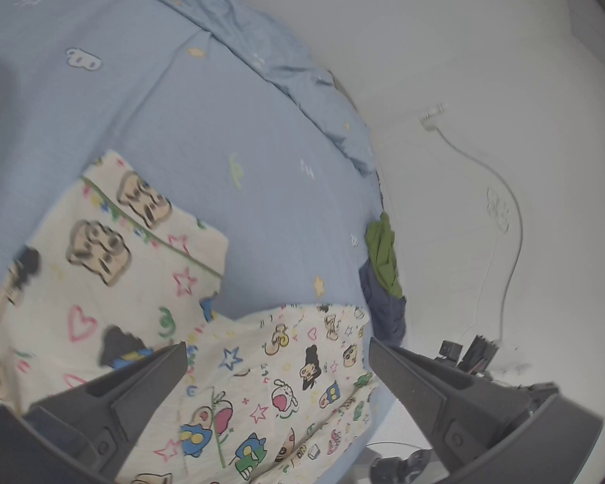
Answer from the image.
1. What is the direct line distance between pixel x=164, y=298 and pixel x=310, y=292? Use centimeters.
roughly 22.3 cm
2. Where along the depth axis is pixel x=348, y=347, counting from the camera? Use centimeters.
roughly 36.3 cm
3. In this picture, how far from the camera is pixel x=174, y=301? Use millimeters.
roughly 147 mm
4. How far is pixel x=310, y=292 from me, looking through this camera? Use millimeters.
roughly 320 mm
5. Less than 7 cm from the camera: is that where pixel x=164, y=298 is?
no
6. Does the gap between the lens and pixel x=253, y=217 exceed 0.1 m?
yes
